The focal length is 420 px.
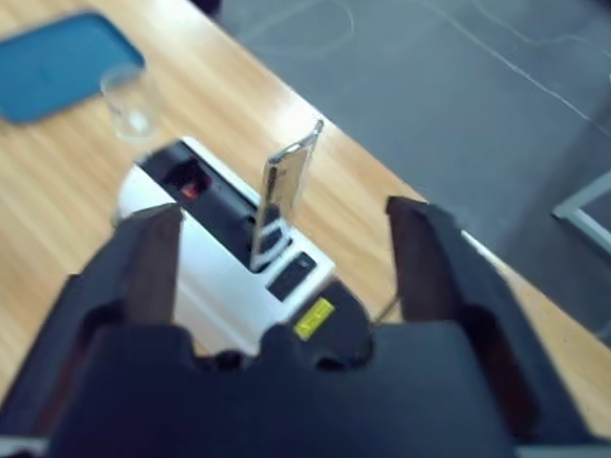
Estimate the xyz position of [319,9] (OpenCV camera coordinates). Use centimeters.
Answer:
(6.6, -108.5, 209.0)

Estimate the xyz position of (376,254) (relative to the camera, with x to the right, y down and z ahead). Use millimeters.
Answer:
(104, 38, 635)

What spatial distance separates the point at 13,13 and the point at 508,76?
219.2 cm

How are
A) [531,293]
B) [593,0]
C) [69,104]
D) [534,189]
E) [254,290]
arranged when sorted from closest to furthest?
[254,290] < [69,104] < [531,293] < [534,189] < [593,0]

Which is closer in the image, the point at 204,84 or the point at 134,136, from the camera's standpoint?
the point at 134,136

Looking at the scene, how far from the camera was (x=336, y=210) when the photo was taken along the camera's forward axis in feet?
2.141

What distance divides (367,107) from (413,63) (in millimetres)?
427

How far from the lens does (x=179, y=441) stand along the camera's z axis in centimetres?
4.6

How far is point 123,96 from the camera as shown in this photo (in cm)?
64.5

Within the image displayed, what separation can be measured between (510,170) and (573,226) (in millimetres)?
332

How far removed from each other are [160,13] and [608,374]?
92.6 cm

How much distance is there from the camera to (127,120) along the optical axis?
62.7cm

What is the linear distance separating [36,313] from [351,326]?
368 millimetres

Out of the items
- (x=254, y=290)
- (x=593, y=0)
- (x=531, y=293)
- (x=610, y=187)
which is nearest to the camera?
(x=254, y=290)

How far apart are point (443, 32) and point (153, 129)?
2062 millimetres

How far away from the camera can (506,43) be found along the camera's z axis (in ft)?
7.652

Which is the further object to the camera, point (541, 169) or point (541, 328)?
point (541, 169)

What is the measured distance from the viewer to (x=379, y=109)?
1869 millimetres

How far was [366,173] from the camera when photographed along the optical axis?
70.2 cm

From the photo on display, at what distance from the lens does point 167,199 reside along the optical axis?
356 millimetres

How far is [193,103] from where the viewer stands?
2.213 ft

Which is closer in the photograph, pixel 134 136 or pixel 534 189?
pixel 134 136

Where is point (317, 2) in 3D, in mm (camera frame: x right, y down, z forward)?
(60, -1133, 2112)
